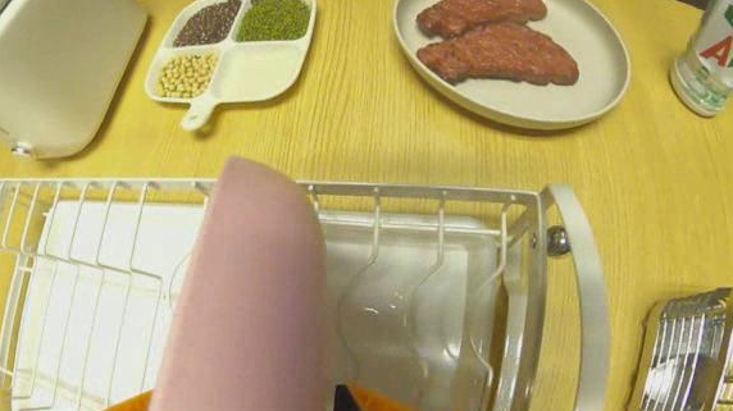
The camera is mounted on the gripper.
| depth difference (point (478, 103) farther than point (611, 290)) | 4.1 cm |
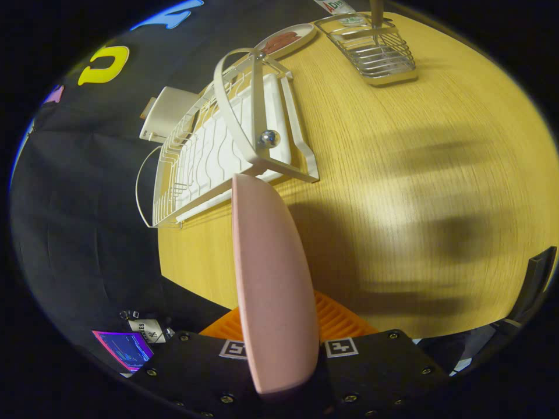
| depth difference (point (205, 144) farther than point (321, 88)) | 18.5 cm |
